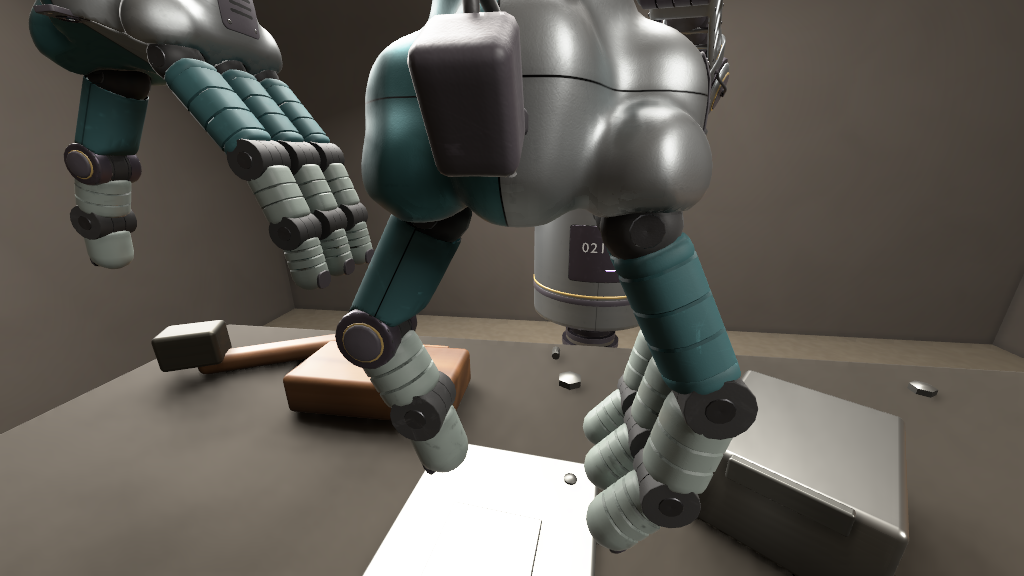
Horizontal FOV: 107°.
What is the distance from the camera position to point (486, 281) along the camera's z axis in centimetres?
251.7

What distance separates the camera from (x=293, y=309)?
278.8cm

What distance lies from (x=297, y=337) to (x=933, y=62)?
2.895 meters

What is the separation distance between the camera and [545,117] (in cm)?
11.9

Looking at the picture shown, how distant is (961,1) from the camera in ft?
5.702

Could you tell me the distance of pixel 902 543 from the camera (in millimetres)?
223

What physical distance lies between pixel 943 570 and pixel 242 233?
2889 mm

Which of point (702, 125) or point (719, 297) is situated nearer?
point (702, 125)

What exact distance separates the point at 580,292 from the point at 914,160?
7.354ft

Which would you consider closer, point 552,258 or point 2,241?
point 552,258

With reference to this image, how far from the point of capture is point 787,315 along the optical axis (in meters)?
2.303

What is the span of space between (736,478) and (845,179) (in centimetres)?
249.0

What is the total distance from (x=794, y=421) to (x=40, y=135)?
2.388m

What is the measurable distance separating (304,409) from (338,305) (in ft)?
8.237

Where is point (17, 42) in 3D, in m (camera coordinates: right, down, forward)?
(-1.763, -0.875, 1.360)

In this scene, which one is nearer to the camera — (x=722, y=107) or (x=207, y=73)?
(x=207, y=73)

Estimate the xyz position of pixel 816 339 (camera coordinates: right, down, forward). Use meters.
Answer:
(1.809, 0.306, 2.265)

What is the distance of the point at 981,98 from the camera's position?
1.839 meters

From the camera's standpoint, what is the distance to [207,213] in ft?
6.887

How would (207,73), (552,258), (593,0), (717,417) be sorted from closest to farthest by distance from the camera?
1. (593,0)
2. (717,417)
3. (207,73)
4. (552,258)

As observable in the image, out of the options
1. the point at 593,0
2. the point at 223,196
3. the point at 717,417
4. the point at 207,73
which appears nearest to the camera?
the point at 593,0

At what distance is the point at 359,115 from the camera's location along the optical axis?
229.3 centimetres

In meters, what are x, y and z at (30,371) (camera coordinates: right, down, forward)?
(-1.801, 0.312, 1.426)
